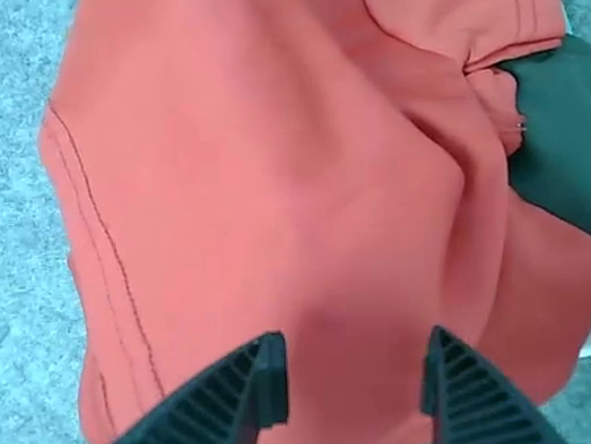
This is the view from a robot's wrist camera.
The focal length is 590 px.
(1) I need to know which of the dark green shirt at (589, 145) and pixel (162, 229) is farther from the camera.
A. pixel (162, 229)
B. the dark green shirt at (589, 145)
Solution: B
(2) Roughly how far is pixel (573, 297) from the dark green shirt at (589, 145) in the actual scene?
A. 5.2 centimeters
B. 8.6 centimeters
Solution: A
(3) How far does the camera sit from pixel (12, 152)?
A. 9.9 centimeters
B. 13.9 centimeters
C. 19.5 centimeters
D. 27.3 centimeters
Solution: D
(4) Which of pixel (178, 113) and pixel (428, 65) is at the greater distance from the camera?
A. pixel (428, 65)
B. pixel (178, 113)
Solution: A
